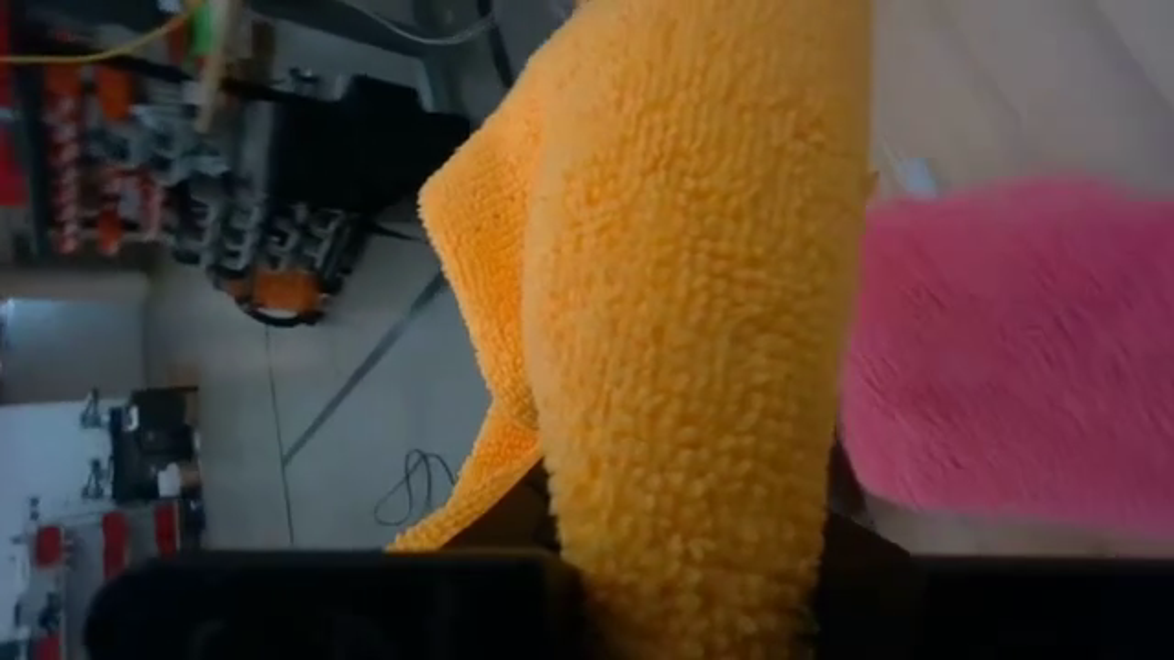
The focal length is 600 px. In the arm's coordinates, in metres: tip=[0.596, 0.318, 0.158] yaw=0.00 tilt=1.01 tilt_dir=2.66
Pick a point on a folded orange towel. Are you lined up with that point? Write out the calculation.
Folded orange towel: at (683, 457)
Going straight down, the gripper lands at: (876, 416)
Offset right in the picture ~ 0.040 m, after correcting for the viewing angle (in raw pixels, the point is left of the landing spot)
Offset up in the picture ~ 0.004 m
Picture right, in the arm's axes = (cos(yaw), sin(yaw)) = (cos(0.00), sin(0.00)) = (1.000, 0.000)
Picture up, in the arm's axes = (-sin(yaw), cos(yaw)) = (0.000, 1.000)
Move = offset right * picture right + offset up * picture up = 0.040 * (1.000, 0.000) + 0.004 * (0.000, 1.000) = (0.040, 0.004) m
Goal = tip + move = (0.596, 0.318) + (0.040, 0.004) = (0.636, 0.322) m
Distance to move = sqrt(0.040**2 + 0.004**2) = 0.040 m
Lined up (within 0.02 m)? 0.040 >= 0.02, so no
